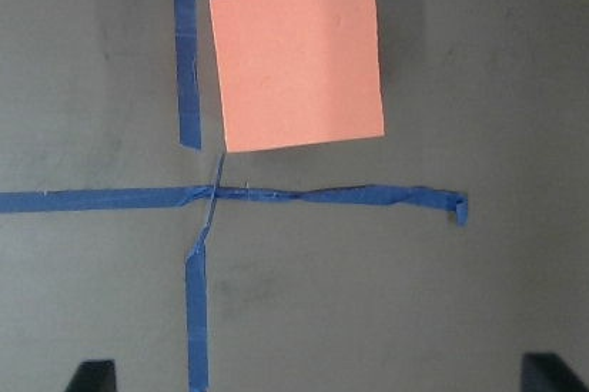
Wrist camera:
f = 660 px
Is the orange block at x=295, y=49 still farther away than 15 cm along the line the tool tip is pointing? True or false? false
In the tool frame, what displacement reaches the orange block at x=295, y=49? left: 0.1 cm / up: 8.0 cm / forward: 9.4 cm
